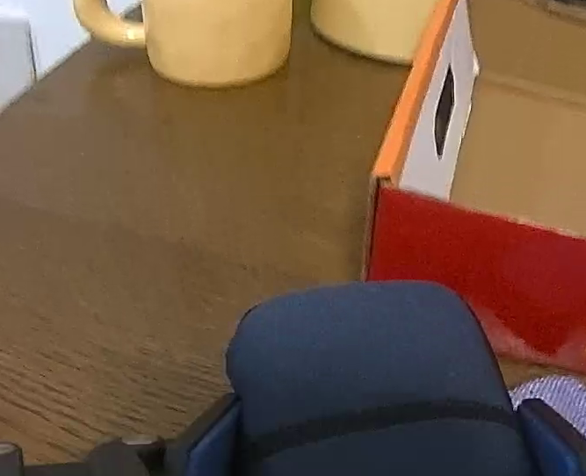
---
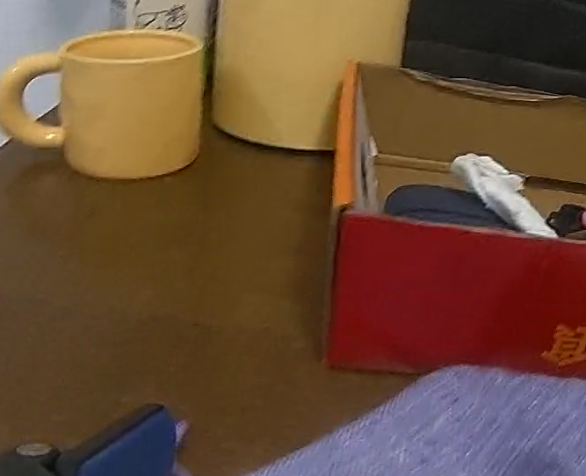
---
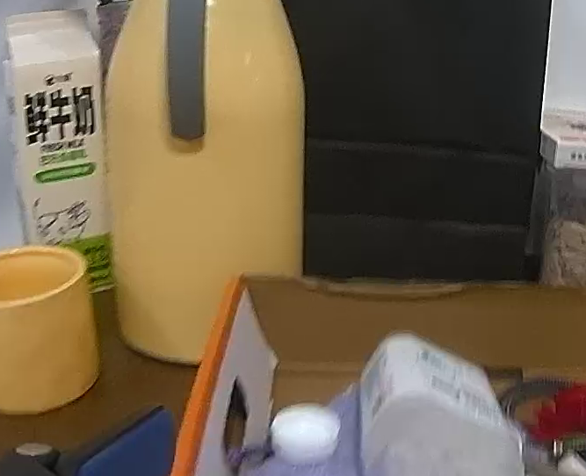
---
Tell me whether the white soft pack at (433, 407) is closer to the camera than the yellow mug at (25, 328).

yep

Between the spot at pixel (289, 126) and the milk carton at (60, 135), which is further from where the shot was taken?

the milk carton at (60, 135)

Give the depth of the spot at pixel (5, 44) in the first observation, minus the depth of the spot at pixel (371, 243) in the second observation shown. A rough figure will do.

642 millimeters

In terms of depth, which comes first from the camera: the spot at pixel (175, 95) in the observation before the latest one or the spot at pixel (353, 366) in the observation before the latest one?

the spot at pixel (353, 366) in the observation before the latest one

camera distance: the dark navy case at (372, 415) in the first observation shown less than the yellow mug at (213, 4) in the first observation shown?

yep

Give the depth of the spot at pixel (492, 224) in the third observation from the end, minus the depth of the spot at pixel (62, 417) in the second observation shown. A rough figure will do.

-30 millimeters

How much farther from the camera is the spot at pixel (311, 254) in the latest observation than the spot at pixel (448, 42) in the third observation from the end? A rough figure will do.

252 millimeters

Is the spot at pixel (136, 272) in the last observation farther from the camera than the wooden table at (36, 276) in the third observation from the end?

yep

